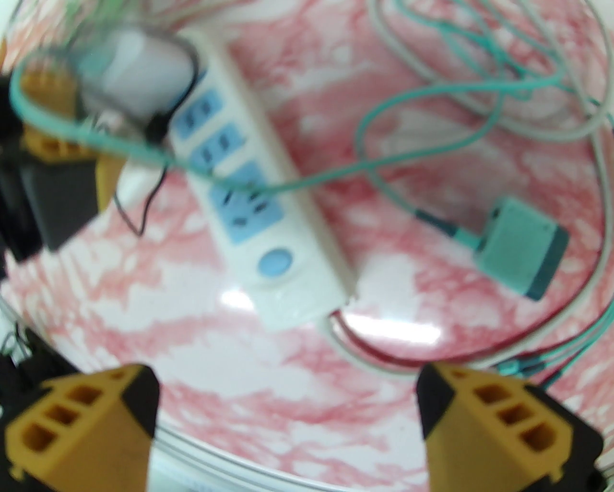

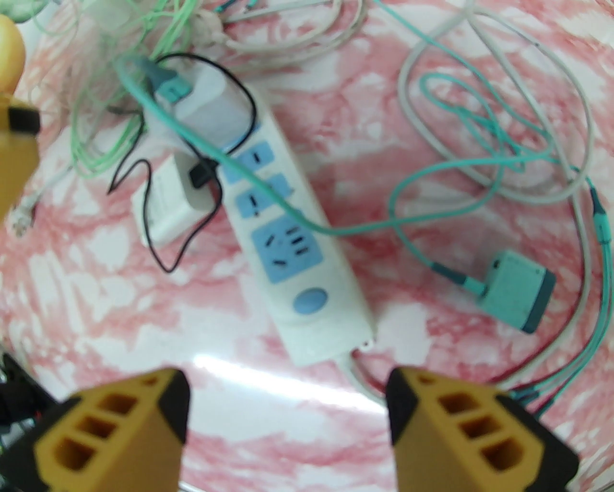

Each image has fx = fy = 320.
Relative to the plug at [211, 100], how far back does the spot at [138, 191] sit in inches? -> about 3.1 inches
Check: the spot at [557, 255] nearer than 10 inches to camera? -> yep
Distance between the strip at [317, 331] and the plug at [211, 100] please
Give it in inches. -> about 5.3 inches
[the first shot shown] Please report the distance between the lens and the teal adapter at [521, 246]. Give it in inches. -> about 4.7 inches
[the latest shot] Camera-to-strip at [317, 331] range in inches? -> about 6.8 inches
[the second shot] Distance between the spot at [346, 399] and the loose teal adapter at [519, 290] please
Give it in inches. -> about 5.2 inches
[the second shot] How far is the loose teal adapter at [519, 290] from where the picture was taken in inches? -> about 5.7 inches
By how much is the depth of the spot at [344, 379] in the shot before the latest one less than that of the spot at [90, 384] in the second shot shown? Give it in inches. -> 2.6 inches
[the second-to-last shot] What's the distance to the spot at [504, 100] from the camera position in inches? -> about 5.1 inches
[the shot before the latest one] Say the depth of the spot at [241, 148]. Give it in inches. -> about 6.2 inches
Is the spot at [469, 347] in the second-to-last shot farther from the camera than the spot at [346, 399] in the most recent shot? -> nope
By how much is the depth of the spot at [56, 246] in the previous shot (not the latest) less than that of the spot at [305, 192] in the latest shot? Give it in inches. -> 2.3 inches
